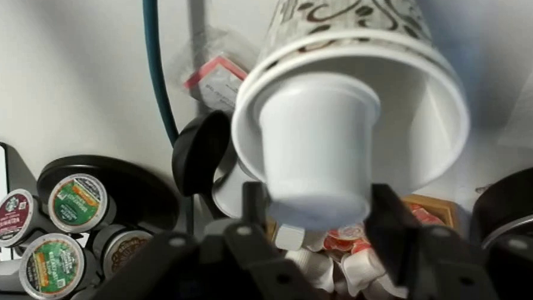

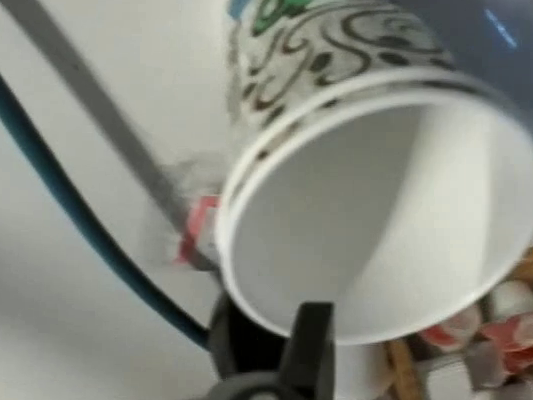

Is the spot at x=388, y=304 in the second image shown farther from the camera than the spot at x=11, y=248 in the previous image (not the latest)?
no
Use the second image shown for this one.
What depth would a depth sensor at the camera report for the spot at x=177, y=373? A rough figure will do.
41 cm
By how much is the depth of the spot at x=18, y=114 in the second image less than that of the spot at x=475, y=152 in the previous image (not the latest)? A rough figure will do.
8 cm
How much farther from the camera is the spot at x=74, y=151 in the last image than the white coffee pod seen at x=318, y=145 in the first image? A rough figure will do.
15 cm
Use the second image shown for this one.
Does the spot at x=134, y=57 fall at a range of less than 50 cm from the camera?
yes
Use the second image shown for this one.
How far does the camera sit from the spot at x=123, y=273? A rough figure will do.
32 cm
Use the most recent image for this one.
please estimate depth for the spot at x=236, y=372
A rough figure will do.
33 cm
